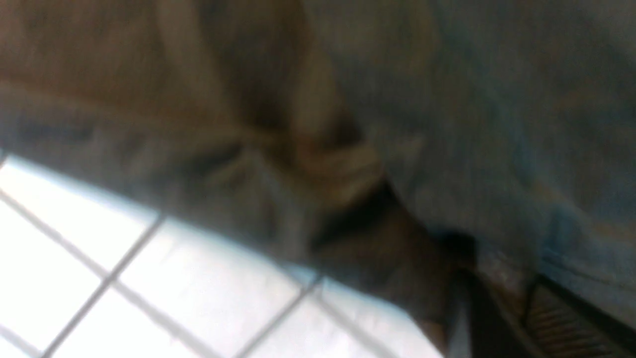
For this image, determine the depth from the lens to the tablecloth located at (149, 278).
Approximately 14.7cm.
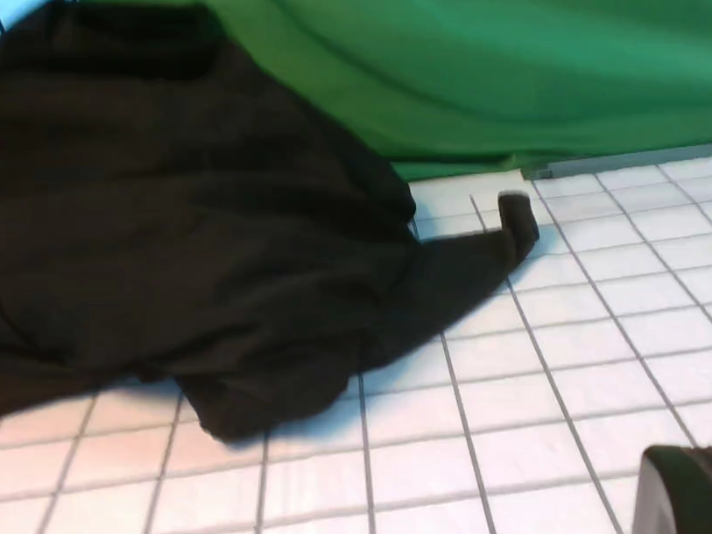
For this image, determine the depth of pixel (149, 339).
Approximately 37.8cm.
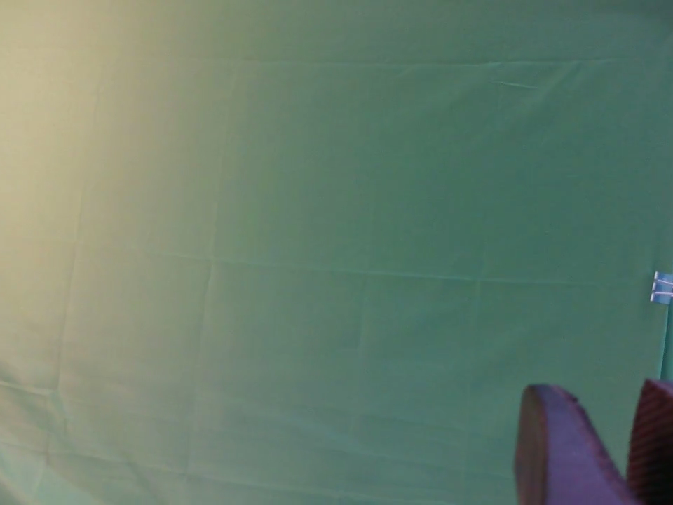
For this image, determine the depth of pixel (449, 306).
Approximately 71.9cm.
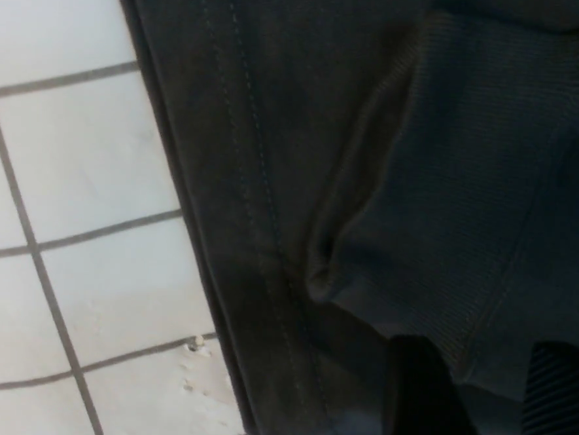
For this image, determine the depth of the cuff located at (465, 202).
Approximately 16.3cm.
